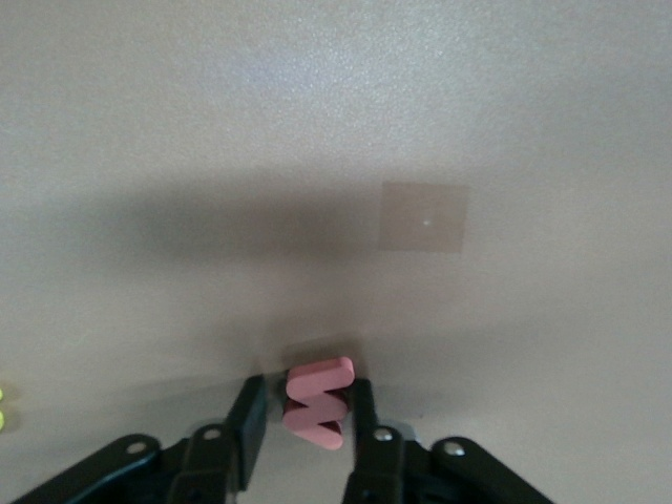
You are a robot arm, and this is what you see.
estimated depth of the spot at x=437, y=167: 0.137 metres
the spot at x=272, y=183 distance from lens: 0.137 metres
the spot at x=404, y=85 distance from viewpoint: 0.130 metres
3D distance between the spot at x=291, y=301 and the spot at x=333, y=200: 0.040 metres
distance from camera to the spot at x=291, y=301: 0.147 metres
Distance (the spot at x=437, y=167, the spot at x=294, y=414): 0.103 metres
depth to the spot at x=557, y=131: 0.135 metres
